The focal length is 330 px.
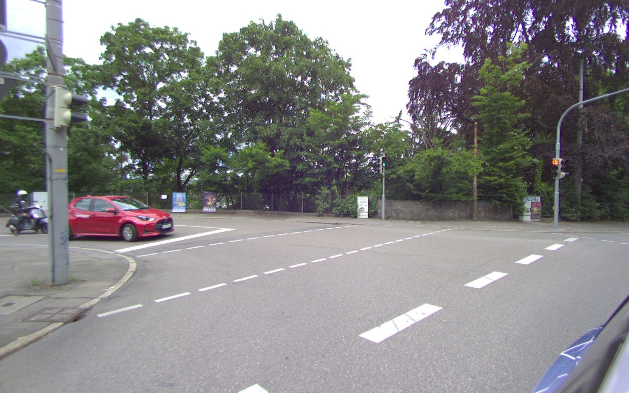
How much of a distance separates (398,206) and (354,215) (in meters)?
2.47

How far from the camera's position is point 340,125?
18.2 m

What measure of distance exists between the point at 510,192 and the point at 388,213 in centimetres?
661

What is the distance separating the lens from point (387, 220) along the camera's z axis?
16.7 metres

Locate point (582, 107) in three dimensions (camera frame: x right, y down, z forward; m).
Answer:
(14.36, -4.34, 17.16)

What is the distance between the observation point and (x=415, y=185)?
17.9m

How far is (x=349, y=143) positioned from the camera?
18740mm

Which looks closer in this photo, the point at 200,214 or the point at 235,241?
the point at 235,241

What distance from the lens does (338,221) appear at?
16677 mm

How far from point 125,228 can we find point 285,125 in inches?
507

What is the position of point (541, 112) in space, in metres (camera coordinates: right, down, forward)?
(14.88, -4.97, 20.91)

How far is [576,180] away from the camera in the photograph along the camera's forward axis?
1934 centimetres

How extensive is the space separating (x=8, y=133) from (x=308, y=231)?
71.3 feet

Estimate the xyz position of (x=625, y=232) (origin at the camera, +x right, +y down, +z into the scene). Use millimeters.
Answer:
(13755, 1670, 14197)

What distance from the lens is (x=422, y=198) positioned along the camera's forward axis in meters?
19.7

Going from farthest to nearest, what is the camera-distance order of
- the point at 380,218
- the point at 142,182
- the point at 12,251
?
the point at 142,182
the point at 380,218
the point at 12,251

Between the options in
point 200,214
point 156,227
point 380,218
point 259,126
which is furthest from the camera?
point 200,214

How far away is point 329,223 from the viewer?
16068 mm

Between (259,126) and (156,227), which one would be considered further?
(259,126)

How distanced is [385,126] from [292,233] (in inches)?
374

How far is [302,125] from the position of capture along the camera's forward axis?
1931cm

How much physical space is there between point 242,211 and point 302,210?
440 cm

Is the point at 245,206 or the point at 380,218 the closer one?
the point at 380,218
